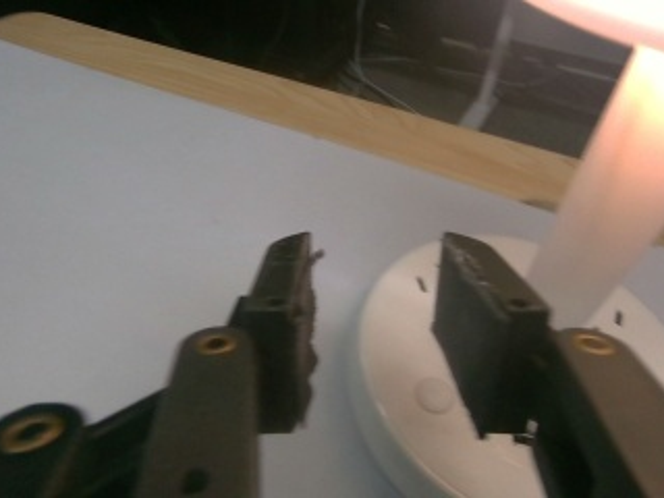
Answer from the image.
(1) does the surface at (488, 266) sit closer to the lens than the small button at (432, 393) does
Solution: Yes
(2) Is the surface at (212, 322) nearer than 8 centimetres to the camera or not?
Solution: No
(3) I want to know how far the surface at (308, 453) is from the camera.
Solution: 15.8 centimetres
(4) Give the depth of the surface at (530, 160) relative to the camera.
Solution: 32.7 centimetres
